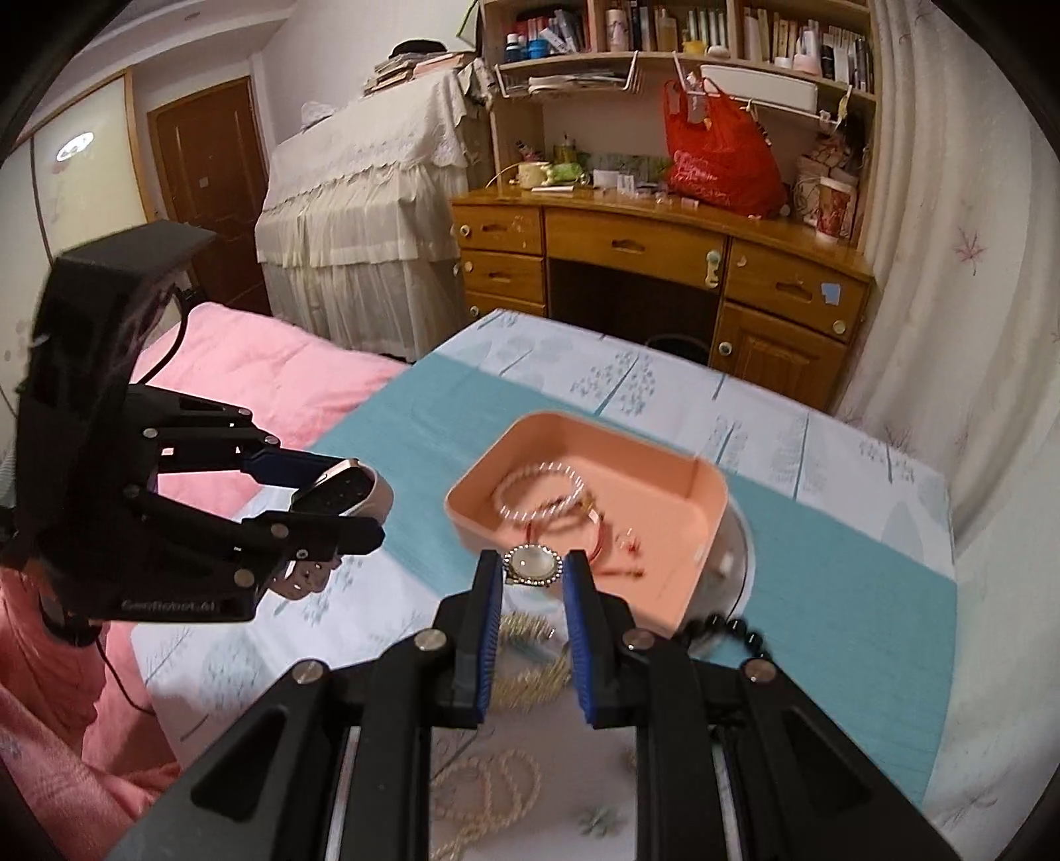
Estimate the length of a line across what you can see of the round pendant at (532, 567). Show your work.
Real size ≈ 1.5 cm
Endpoints: (532, 543), (532, 587)
Size in pixels = 587 - 543 = 44 px
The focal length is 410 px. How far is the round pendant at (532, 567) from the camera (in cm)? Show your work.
Distance = focal length * real size / size in pixels = 410 * 1.5 / 44 = 14.0 cm
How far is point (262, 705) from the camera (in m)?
0.051
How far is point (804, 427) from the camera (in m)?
0.364
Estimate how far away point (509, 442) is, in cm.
33.0
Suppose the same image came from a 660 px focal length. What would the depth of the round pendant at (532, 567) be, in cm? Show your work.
Distance = focal length * real size / size in pixels = 660 * 1.5 / 44 = 22.5 cm
